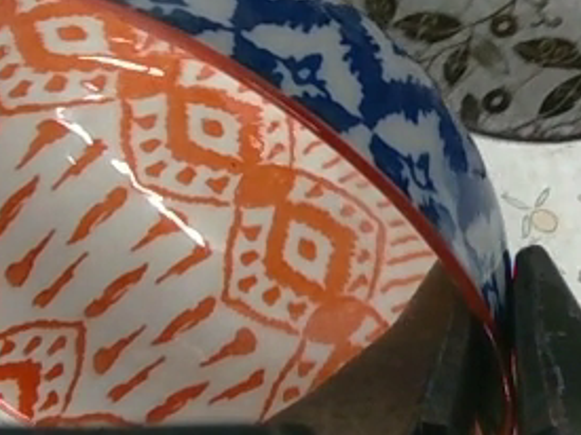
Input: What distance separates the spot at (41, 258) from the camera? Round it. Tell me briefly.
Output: Estimated at 7 inches.
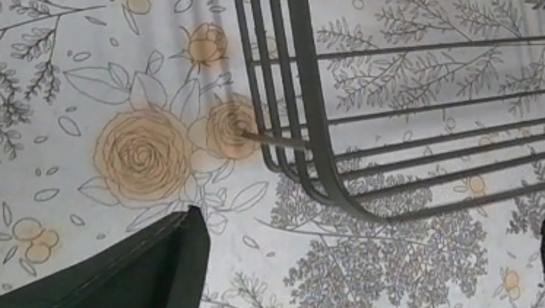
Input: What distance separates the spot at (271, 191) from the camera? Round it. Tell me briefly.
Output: Estimated at 12 inches.
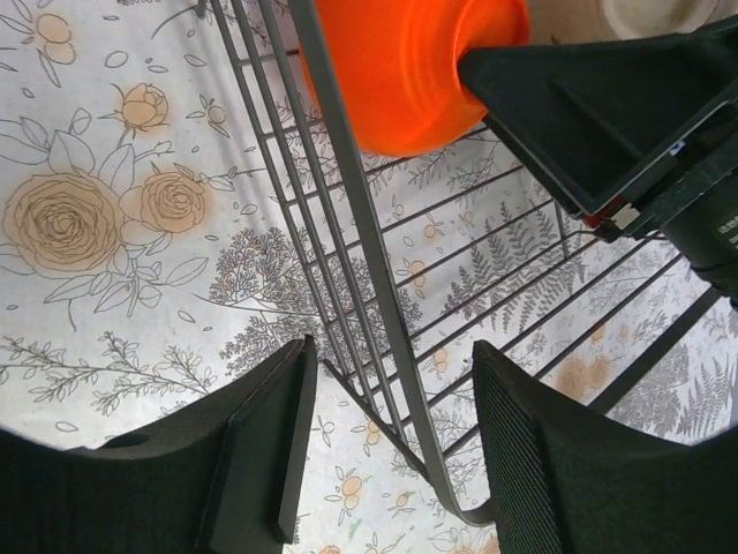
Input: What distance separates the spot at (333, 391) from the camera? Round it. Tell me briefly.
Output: Estimated at 11 inches.
